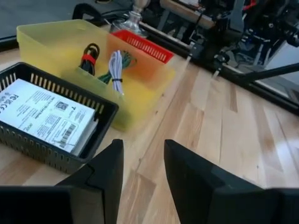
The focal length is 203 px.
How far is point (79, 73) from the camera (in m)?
0.301
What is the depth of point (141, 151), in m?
0.308
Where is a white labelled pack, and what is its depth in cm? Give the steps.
Pixel: (42, 113)
Endpoints: (0, 93), (90, 135)
Apparent size = √((90 - 0)² + (135 - 93)²) = 99 px
Real size ≈ 12.2 cm
Distance = focal length × real size / apparent size = 203 × 12.2 / 99 = 25.0 cm
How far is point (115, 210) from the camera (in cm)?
7.8
